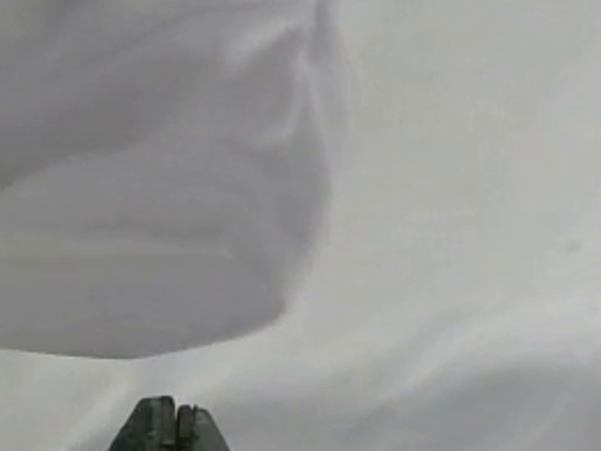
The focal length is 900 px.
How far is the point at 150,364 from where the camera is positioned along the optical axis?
0.693 ft

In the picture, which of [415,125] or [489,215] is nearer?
[415,125]

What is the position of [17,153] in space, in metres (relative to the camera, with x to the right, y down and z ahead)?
(-0.052, -0.013, 0.161)

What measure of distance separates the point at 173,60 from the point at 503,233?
0.302 ft

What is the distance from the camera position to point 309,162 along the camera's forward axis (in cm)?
13.3

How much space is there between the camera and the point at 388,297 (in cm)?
21.5

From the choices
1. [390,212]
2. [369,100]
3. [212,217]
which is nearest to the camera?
[212,217]

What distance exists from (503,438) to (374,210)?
0.10m

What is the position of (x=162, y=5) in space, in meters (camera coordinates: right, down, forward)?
(-0.023, -0.036, 0.147)

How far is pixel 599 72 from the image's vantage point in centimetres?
17.8

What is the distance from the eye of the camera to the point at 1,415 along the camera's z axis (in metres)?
0.21

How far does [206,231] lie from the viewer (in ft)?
0.43

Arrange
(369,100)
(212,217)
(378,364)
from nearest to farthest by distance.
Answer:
(212,217), (369,100), (378,364)

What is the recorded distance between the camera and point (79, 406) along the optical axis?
8.44 inches

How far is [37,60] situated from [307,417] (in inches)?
5.13

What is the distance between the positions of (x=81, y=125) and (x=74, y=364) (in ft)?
0.23

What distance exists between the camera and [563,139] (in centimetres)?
18.9

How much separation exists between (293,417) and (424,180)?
8.5cm

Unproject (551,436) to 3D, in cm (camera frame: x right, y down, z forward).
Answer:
(6.8, 5.8, 25.2)

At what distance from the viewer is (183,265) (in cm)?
13.0

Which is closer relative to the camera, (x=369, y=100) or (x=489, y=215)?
(x=369, y=100)

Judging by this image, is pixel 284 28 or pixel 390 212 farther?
pixel 390 212

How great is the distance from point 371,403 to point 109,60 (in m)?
0.13
